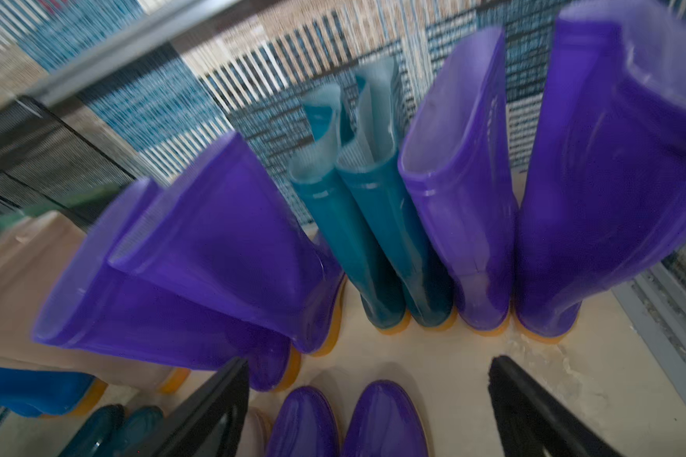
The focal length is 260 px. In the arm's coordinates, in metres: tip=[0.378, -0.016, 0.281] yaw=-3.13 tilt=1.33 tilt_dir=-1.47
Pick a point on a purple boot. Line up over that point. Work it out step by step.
Purple boot: pixel (305, 438)
Going straight down, the gripper lands: below the image
Gap right in the image ≈ -0.159 m
Gap up in the image ≈ 0.037 m
Image right, in the arm's axes = (cos(yaw), sin(yaw)) = (cos(-3.13), sin(-3.13)) = (-1.000, -0.012)
Image up, in the arm's axes = (-sin(yaw), cos(yaw)) = (0.012, -1.000)
Move = gap right × image right + gap up × image up = -0.159 × (-1.000, -0.012) + 0.037 × (0.012, -1.000) = (0.159, -0.035) m
Target = tip + move = (0.378, -0.016) + (0.159, -0.035) = (0.537, -0.051) m
Distance to move = √(0.159² + (-0.035)²) = 0.163 m
Lined up before moving (within 0.02 m)? 0.163 ≥ 0.02, so no
